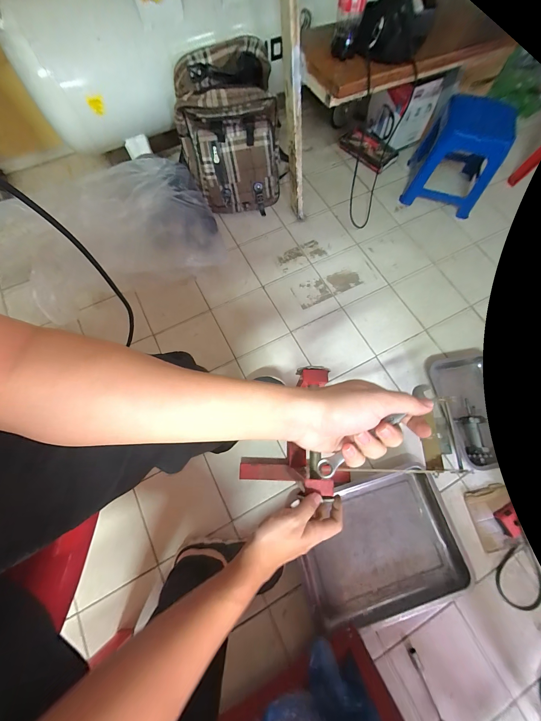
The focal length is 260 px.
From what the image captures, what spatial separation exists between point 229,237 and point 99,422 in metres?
0.887

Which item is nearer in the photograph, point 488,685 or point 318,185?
point 488,685

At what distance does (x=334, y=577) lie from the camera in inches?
24.48

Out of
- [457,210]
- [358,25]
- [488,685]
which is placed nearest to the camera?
[488,685]

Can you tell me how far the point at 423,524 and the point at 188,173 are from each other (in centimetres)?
126.4

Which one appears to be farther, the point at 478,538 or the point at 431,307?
the point at 431,307

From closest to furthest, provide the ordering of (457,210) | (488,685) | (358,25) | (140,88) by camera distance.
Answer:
(488,685), (358,25), (140,88), (457,210)

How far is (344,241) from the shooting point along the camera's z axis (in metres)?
0.944

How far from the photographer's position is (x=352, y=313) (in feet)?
2.759

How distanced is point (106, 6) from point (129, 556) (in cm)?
139.2

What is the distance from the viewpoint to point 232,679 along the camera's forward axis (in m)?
0.550

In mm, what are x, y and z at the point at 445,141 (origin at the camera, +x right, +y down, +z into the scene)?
(523, -653, 788)

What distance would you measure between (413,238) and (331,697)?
46.90 inches

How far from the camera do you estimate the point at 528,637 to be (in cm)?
57.1

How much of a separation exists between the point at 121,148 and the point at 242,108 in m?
0.451

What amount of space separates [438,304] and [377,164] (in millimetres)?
573

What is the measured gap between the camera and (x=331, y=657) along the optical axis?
0.473 metres

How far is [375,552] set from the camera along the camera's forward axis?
25.82 inches

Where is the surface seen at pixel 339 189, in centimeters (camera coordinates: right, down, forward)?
(26.5, -65.2, 100.7)

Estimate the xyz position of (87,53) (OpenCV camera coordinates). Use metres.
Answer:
(-0.551, -0.924, 0.793)

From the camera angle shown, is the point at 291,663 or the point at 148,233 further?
the point at 148,233

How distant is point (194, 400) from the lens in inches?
8.55

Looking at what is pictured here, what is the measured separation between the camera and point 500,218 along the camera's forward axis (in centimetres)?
92.6
